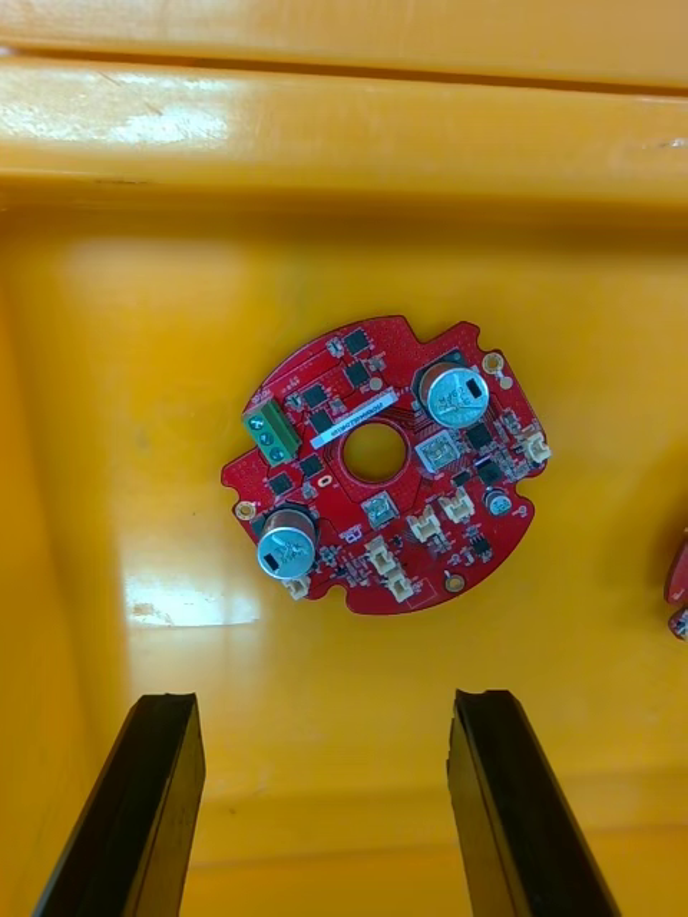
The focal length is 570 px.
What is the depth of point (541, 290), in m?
0.159
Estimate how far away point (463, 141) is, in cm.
8.5
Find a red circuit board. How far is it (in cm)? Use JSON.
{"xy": [390, 358], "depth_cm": 15.6}
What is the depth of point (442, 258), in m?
0.153
